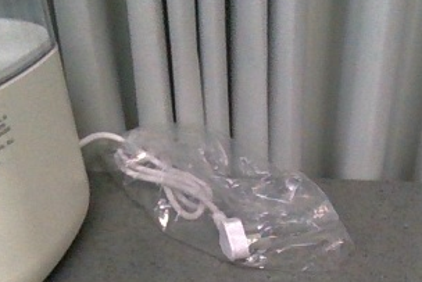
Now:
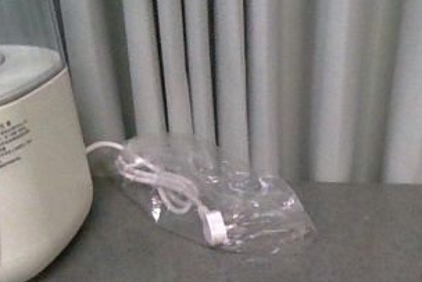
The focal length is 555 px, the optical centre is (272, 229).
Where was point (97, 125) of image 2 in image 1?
[94, 113]
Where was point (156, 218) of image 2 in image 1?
[163, 225]
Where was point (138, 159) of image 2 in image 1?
[141, 153]
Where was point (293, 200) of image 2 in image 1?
[326, 207]
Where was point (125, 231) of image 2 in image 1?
[128, 241]
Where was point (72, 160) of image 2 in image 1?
[64, 162]
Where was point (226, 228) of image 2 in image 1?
[249, 241]
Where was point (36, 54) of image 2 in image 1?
[19, 30]
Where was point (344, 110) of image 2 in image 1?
[379, 99]
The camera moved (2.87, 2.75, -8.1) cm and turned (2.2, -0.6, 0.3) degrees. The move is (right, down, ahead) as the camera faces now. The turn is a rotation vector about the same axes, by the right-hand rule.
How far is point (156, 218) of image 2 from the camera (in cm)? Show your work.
Match in image 1: (163, 225)
Lens distortion: small
With the camera's turn undone = (163, 225) rotated by (-2.2, 0.6, -0.3) degrees = (169, 247)
Parallax in y = 247 - 218 = 29 px
Pixels from centre = 247 - 229 = 18 px
Depth = (focal length * move down - pixels from centre * move ahead) / parallax = (555 * 2.75 - 18 * (-8.1)) / 29 = (1526.25 - (-145.8)) / 29 = 1672.05 / 29 = 57.7 cm
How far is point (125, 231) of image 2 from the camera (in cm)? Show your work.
Match in image 1: (128, 241)
Lens distortion: small
With the camera's turn undone = (128, 241) rotated by (-2.2, 0.6, -0.3) degrees = (134, 263)
Parallax in y = 263 - 231 = 32 px
Pixels from centre = 263 - 229 = 34 px
Depth = (focal length * move down - pixels from centre * move ahead) / parallax = (555 * 2.75 - 34 * (-8.1)) / 32 = (1526.25 - (-275.4)) / 32 = 1801.65 / 32 = 56.3 cm
